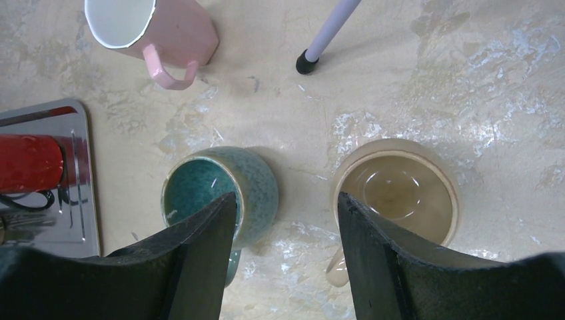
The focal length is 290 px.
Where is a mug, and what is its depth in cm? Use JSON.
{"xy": [159, 31], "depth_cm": 25.0}
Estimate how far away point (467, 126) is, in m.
0.262
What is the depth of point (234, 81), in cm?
33.8
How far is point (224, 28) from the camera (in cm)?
33.9
